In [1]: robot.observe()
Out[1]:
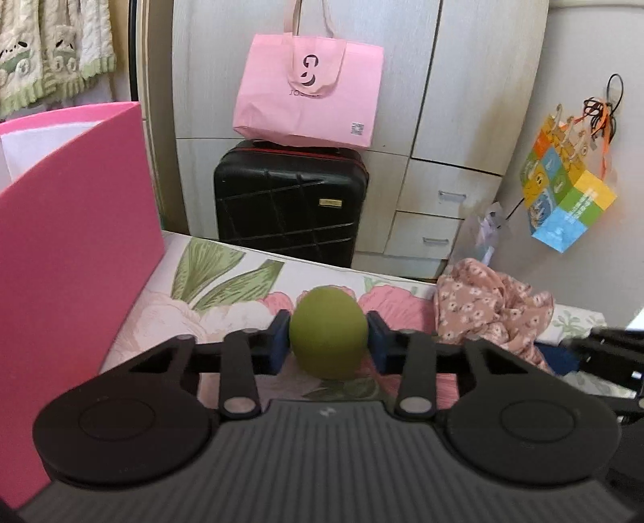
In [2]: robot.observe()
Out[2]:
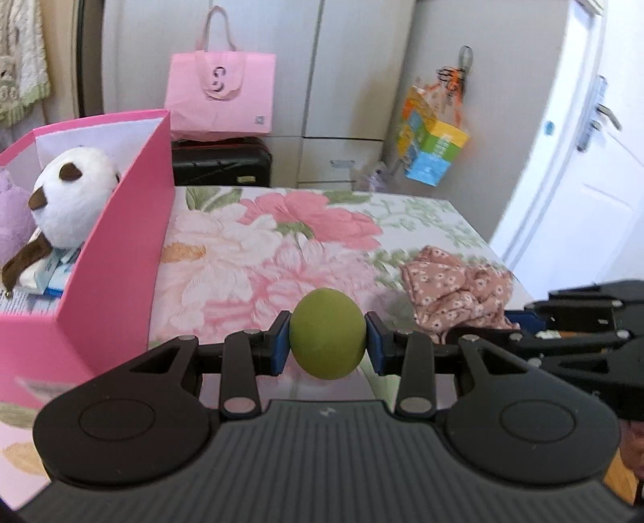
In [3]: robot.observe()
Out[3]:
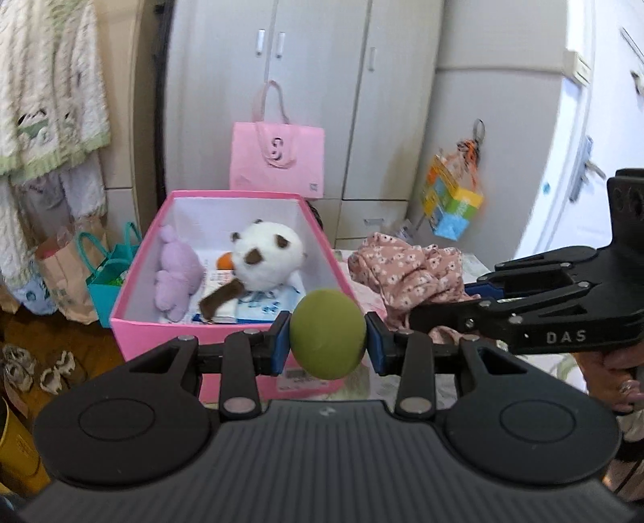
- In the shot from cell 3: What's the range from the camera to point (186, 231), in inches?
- 17.6 in
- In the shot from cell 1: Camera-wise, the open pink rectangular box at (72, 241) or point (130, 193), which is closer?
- the open pink rectangular box at (72, 241)
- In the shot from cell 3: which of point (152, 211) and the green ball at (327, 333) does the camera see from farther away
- point (152, 211)
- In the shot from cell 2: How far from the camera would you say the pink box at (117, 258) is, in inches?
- 5.5 in
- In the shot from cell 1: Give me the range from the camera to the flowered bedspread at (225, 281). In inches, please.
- 7.4 in
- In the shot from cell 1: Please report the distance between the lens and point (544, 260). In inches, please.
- 24.5 in
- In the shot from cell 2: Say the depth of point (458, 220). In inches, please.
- 16.6 in
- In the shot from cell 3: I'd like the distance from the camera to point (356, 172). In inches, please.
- 47.8 in
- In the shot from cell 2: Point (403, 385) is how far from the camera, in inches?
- 2.6 in
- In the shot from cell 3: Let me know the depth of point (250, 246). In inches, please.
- 12.5 in
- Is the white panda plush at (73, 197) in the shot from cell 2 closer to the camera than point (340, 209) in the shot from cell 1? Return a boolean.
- true
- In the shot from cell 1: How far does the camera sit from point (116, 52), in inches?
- 25.3 in
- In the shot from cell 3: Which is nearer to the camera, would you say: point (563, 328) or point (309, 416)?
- point (309, 416)
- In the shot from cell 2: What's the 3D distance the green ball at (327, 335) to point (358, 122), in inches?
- 42.7 in
